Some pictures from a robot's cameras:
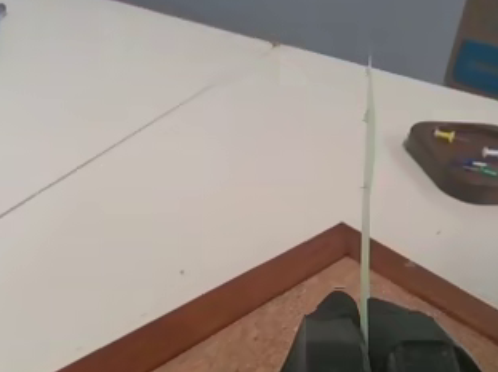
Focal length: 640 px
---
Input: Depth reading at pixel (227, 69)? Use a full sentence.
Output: The distance between the lens and pixel (227, 69) is 52.1 centimeters.
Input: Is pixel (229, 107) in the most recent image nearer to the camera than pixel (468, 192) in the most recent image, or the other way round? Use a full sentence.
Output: Pixel (468, 192) in the most recent image and pixel (229, 107) in the most recent image differ in depth, and the closer of them is pixel (468, 192) in the most recent image.
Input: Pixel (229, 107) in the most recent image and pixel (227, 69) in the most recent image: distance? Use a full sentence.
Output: A string stretched from pixel (229, 107) in the most recent image to pixel (227, 69) in the most recent image would measure 8.0 centimeters.
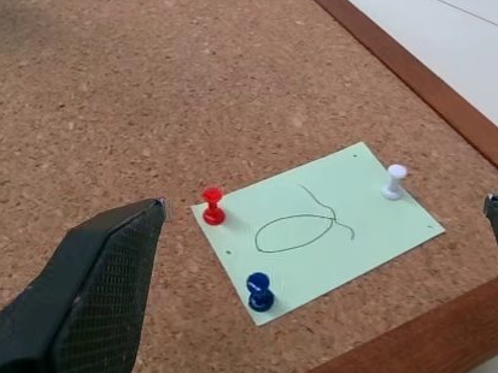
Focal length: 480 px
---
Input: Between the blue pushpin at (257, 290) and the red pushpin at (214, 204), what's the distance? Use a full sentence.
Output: From the blue pushpin at (257, 290) to the red pushpin at (214, 204) it is 3.6 centimeters.
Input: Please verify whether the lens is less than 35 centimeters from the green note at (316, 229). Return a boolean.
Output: true
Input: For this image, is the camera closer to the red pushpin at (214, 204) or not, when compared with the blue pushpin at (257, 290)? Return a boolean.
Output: false
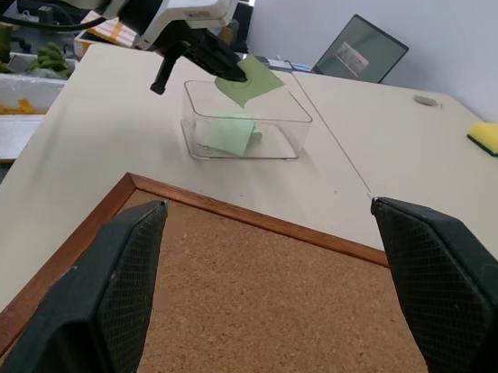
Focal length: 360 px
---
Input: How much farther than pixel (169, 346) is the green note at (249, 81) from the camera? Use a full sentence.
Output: The camera's distance to the green note at (249, 81) is greater than its distance to pixel (169, 346) by 16.8 centimeters.
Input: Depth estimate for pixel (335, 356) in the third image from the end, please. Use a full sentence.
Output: The depth of pixel (335, 356) in the third image from the end is 6.9 centimeters.
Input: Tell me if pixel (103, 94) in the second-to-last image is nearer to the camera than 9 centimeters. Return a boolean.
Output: false
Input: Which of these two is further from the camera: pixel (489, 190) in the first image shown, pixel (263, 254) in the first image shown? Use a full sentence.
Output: Of the two, pixel (489, 190) in the first image shown and pixel (263, 254) in the first image shown, the farther is pixel (489, 190) in the first image shown.
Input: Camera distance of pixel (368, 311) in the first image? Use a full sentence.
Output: Pixel (368, 311) in the first image appears at a camera distance of 8.6 centimeters.
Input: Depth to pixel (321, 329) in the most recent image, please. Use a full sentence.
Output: By my estimate, pixel (321, 329) in the most recent image is 25.3 centimeters from the camera.
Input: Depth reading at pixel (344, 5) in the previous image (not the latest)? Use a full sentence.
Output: By my estimate, pixel (344, 5) in the previous image (not the latest) is 27.1 centimeters from the camera.
